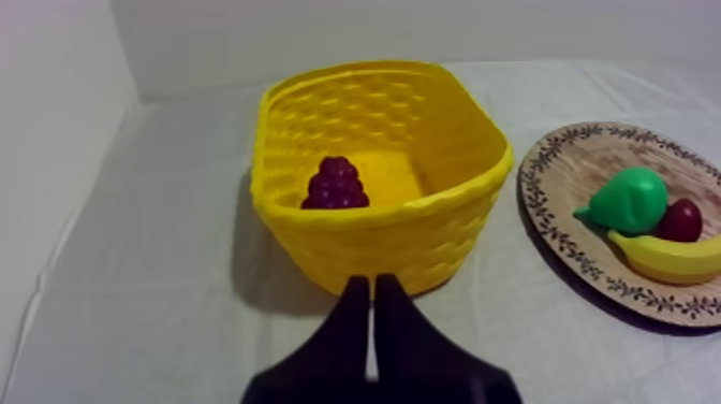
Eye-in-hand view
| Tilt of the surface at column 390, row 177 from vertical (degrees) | 89 |
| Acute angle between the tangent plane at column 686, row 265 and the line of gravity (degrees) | 35 |
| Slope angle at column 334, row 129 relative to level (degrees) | 82 |
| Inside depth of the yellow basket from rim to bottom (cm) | 11 |
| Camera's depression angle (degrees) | 42 |
